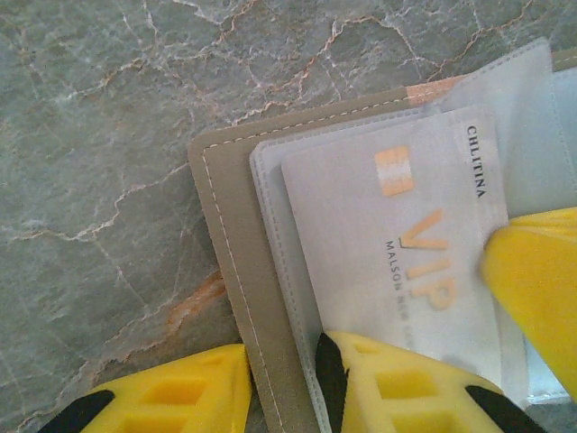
> What is the forward (approach-axis) distance from the jaw tips to the pale VIP credit card at pixel (398, 207)? [cm]
About 1.3 cm
> hand lined up w/ the pale VIP credit card at pixel (398, 207) to within 1.8 cm? Yes or no?
No
